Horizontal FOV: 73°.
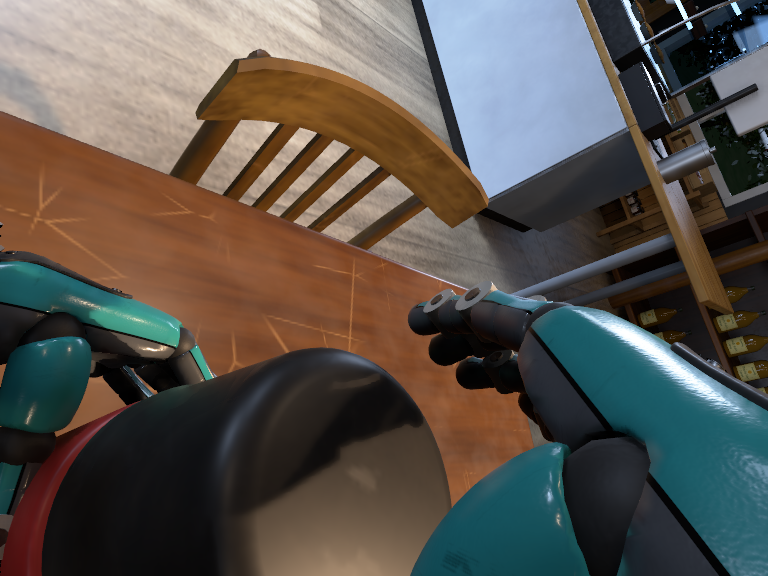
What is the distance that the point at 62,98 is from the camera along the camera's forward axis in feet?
3.886

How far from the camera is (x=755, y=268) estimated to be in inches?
159.93

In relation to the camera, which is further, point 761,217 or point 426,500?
point 761,217

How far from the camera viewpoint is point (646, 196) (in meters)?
4.647

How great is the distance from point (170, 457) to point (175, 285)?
322 mm

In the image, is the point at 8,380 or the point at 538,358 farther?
the point at 8,380

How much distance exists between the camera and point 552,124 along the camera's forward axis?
2396mm

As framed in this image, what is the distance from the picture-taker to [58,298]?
0.147 metres

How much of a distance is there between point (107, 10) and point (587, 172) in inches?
81.04

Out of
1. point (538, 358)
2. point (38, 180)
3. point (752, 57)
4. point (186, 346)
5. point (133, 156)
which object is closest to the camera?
point (538, 358)

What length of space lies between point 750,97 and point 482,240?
50.12 inches

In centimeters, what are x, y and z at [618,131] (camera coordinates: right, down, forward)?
(100.2, -66.9, 219.9)

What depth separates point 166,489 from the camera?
9.1 cm

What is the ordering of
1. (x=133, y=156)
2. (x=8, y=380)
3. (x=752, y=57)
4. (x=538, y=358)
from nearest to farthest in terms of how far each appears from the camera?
(x=538, y=358), (x=8, y=380), (x=133, y=156), (x=752, y=57)

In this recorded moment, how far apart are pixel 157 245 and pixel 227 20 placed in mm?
1630

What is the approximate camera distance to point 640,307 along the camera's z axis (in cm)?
422.8

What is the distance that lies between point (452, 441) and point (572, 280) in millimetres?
1894

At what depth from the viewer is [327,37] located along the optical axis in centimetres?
218.7

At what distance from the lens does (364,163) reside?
2.058m

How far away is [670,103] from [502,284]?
9.218 ft

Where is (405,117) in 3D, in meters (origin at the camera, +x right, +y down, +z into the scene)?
(0.027, -0.218, 0.657)

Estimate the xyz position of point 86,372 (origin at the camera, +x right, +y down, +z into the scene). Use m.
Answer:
(-0.086, 0.024, 0.148)

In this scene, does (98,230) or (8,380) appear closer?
(8,380)
